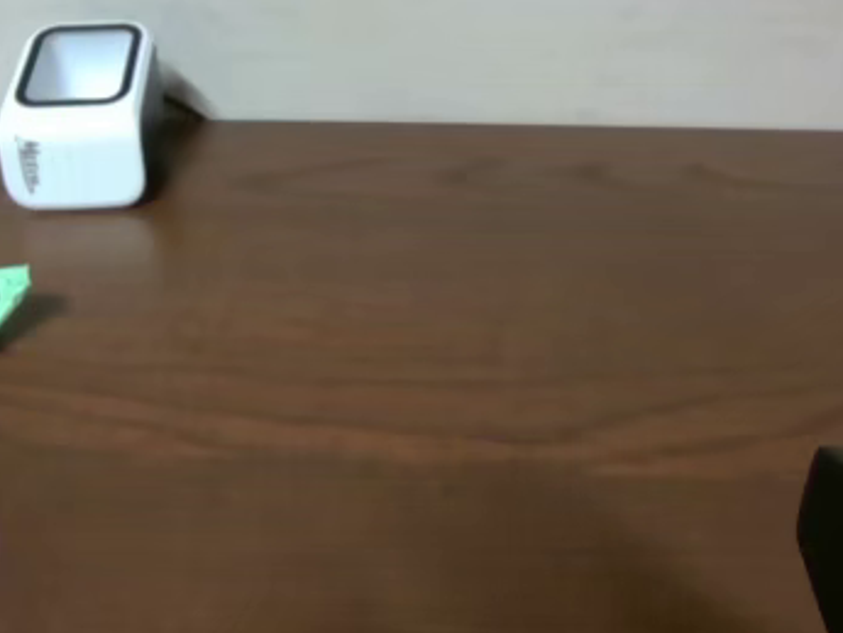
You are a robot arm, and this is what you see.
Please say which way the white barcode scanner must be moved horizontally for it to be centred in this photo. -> right
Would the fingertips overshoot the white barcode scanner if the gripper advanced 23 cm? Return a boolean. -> false
